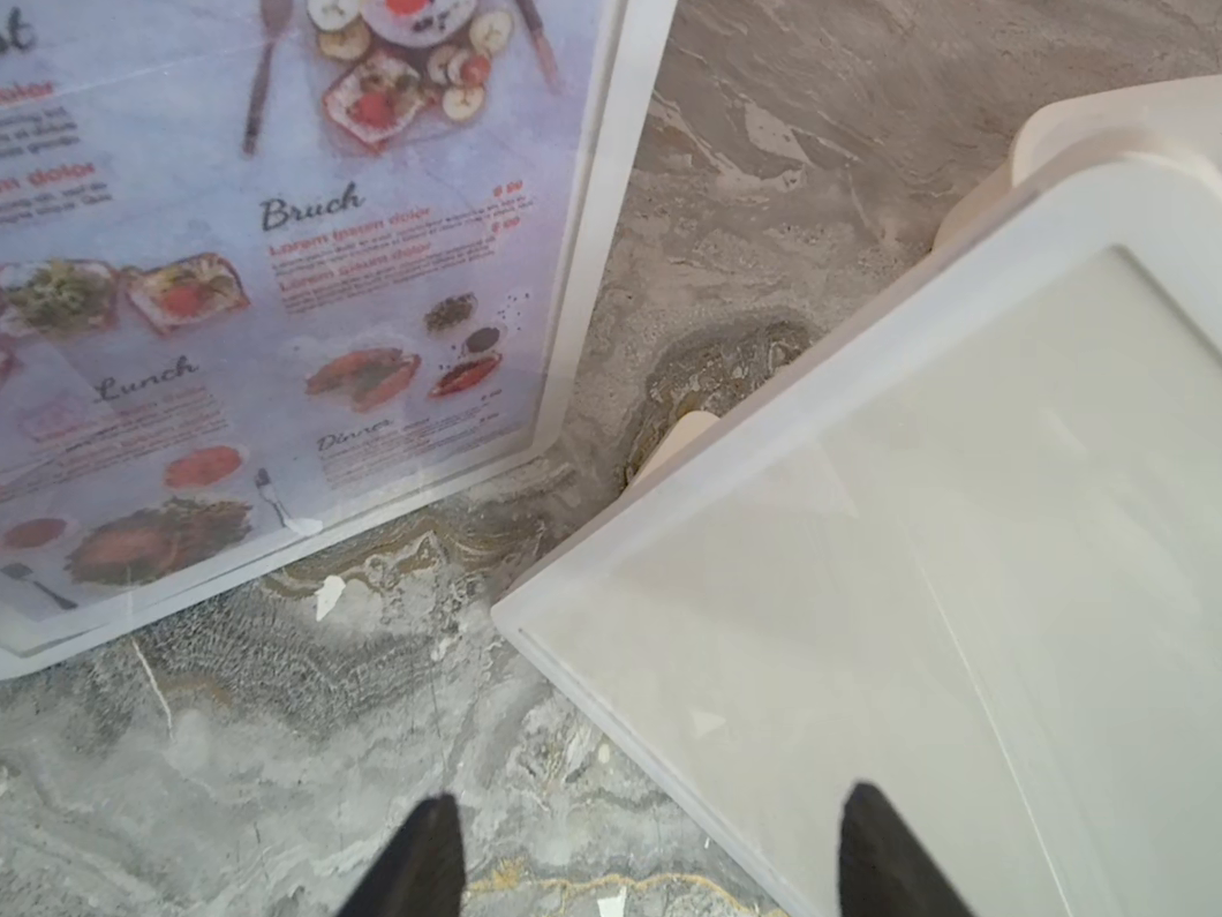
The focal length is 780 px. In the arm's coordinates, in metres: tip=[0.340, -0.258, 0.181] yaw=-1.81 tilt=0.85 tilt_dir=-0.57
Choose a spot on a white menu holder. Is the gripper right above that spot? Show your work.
White menu holder: pixel (1102, 561)
Spot straight below the gripper: (464, 723)
Gap right in the picture ≈ 0.069 m
Gap up in the picture ≈ 0.030 m
Picture right, in the arm's axes = (cos(yaw), sin(yaw)) = (cos(-1.81), sin(-1.81)) = (-0.237, -0.972)
Picture up, in the arm's axes = (-sin(yaw), cos(yaw)) = (0.972, -0.237)
Move = gap right · picture right + gap up · picture up = 0.069 · (-0.237, -0.972) + 0.030 · (0.972, -0.237) = (0.013, -0.074) m
New position = tip + move = (0.340, -0.258) + (0.013, -0.074) = (0.353, -0.332) m
Length of the move = √(0.013² + (-0.074)²) = 0.075 m
Lined up (within 0.02 m)? 0.075 ≥ 0.02, so no
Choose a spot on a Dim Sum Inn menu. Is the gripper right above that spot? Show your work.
Dim Sum Inn menu: pixel (96, 4)
Spot straight below the gripper: (464, 723)
Gap right in the picture ≈ -0.071 m
Gap up in the picture ≈ 0.085 m
Picture right, in the arm's axes = (cos(yaw), sin(yaw)) = (cos(-1.81), sin(-1.81)) = (-0.237, -0.972)
Picture up, in the arm's axes = (-sin(yaw), cos(yaw)) = (0.972, -0.237)
Move = gap right · picture right + gap up · picture up = -0.071 · (-0.237, -0.972) + 0.085 · (0.972, -0.237) = (0.099, 0.049) m
New position = tip + move = (0.340, -0.258) + (0.099, 0.049) = (0.439, -0.209) m
Length of the move = √(0.099² + 0.049²) = 0.110 m
Lined up (within 0.02 m)? 0.110 ≥ 0.02, so no
